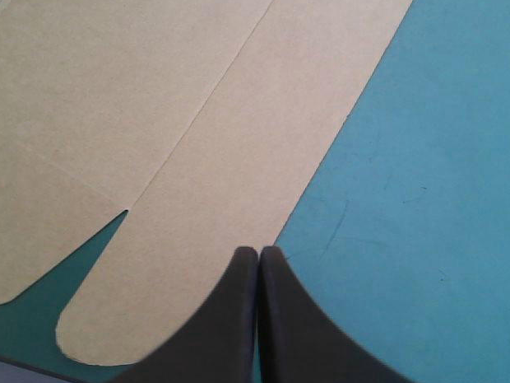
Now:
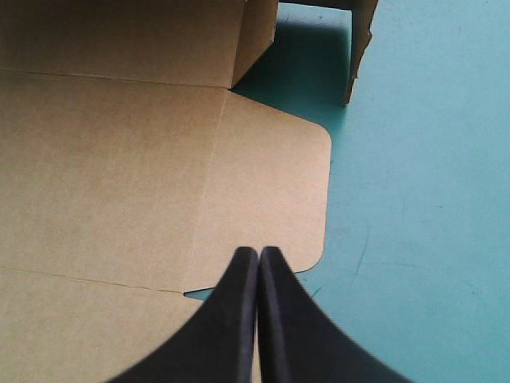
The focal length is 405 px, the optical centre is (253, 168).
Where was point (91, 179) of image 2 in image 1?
[51, 109]
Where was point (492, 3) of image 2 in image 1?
out of view
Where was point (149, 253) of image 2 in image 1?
[110, 200]
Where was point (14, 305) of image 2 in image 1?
out of view
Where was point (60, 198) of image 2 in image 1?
[13, 127]
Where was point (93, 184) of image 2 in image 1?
[52, 116]
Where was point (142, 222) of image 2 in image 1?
[105, 166]
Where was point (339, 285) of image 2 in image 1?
[309, 257]
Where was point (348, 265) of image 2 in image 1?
[321, 237]
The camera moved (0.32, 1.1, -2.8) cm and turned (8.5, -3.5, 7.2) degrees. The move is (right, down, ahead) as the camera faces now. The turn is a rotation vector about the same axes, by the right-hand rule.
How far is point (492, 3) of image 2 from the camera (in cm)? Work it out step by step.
In image 1: out of view, so can't triangulate
Depth by eye: about 38.9 cm
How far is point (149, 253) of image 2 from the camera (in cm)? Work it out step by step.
In image 1: (110, 200)
Lens distortion: small
Without the rotation = (110, 200) rotated by (-8.5, 3.5, -7.2) degrees = (143, 277)
Shift in y = 277 - 253 = 24 px
Pixels from centre = 277 - 168 = 109 px
Depth = (focal length * move down - pixels from centre * move ahead) / shift = (405 * 1.1 - 109 * (-2.8)) / 24 = (445.5 - (-305.2)) / 24 = 750.7 / 24 = 31.3 cm
